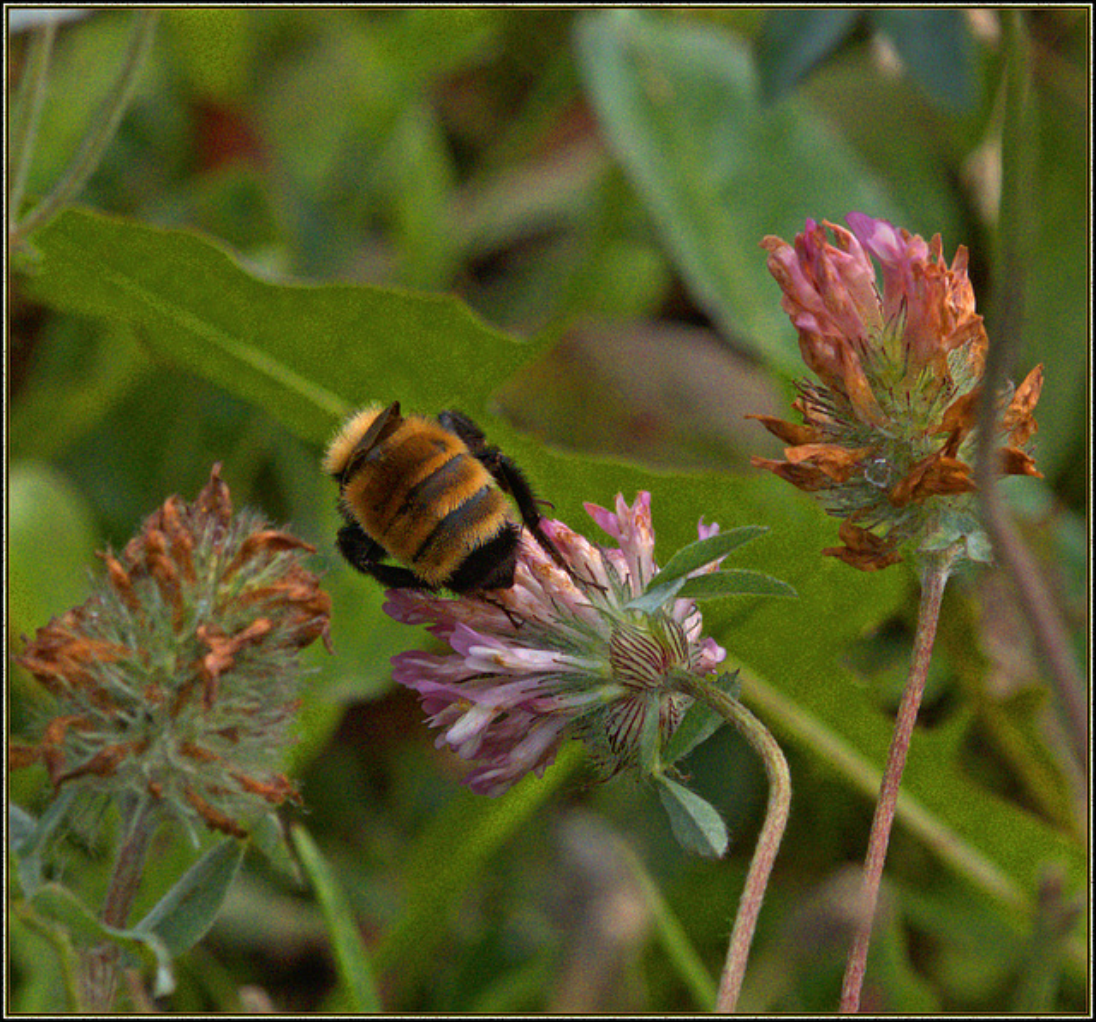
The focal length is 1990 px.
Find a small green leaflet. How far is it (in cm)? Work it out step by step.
Position in the image: (690, 564)
Endpoints: (629, 606), (762, 526)
Span in the image = sqrt((762 - 629)**2 + (606 - 526)**2) = 155 px
Real span ~ 1.0 cm
Depth = focal length * real span / span in the image = 1990 * 1.0 / 155 = 12.8 cm
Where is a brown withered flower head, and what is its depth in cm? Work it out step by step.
Position in the image: (182, 668)
Endpoints: (124, 798), (250, 514)
Span in the image = sqrt((250 - 124)**2 + (798 - 514)**2) = 311 px
Real span ~ 2.2 cm
Depth = focal length * real span / span in the image = 1990 * 2.2 / 311 = 14.1 cm
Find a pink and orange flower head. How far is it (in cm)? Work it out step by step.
Position in the image: (889, 387)
Endpoints: (855, 213), (920, 541)
Span in the image = sqrt((920 - 855)**2 + (541 - 213)**2) = 334 px
Real span ~ 2.3 cm
Depth = focal length * real span / span in the image = 1990 * 2.3 / 334 = 13.7 cm
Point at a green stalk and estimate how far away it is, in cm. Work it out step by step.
Position in the image: (762, 839)
Endpoints: (732, 1010), (735, 699)
Span in the image = sqrt((735 - 732)**2 + (1010 - 699)**2) = 311 px
Real span ~ 2.0 cm
Depth = focal length * real span / span in the image = 1990 * 2.0 / 311 = 12.8 cm
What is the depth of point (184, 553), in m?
0.142
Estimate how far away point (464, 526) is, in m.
0.140
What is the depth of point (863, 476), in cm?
13.8
